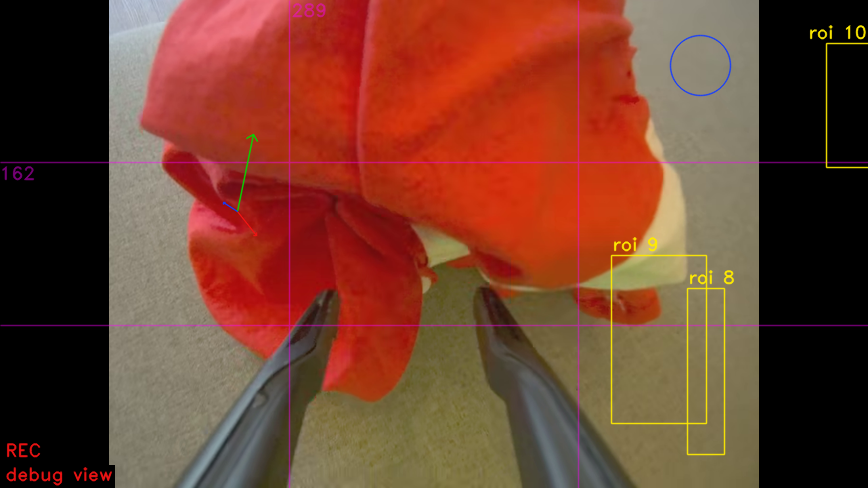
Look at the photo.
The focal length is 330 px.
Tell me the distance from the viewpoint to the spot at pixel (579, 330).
8.2 inches.
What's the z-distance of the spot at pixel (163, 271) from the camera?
6.8 inches.
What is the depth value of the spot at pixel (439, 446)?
6.6 inches.
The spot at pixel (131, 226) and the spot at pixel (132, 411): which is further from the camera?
The spot at pixel (131, 226).
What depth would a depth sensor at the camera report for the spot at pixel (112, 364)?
6.2 inches.
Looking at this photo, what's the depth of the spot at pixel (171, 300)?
6.6 inches.
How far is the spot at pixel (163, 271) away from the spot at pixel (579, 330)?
9.5 inches.
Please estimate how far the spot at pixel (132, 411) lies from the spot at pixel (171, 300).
2.2 inches.
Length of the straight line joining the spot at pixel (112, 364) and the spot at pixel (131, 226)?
3.1 inches.
